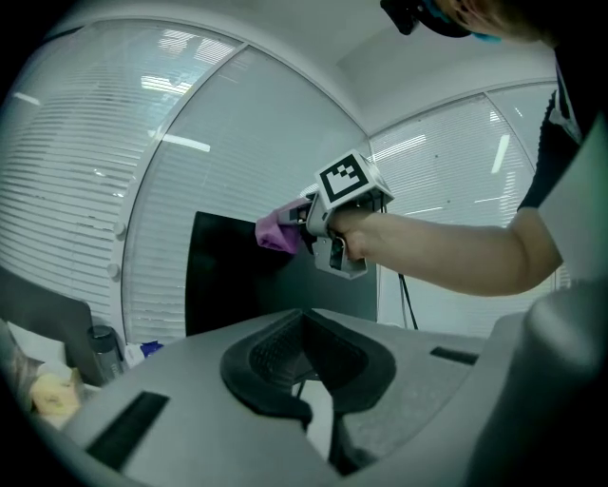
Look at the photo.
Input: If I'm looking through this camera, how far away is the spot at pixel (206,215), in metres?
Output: Estimated at 0.211 meters.
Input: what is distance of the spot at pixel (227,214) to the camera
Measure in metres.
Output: Looks like 0.374 meters.
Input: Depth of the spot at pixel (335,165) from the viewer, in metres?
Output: Depth: 0.177 meters.
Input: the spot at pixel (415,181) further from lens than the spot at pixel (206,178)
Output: yes
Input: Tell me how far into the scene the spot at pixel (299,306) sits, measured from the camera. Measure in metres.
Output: Close to 0.305 meters.
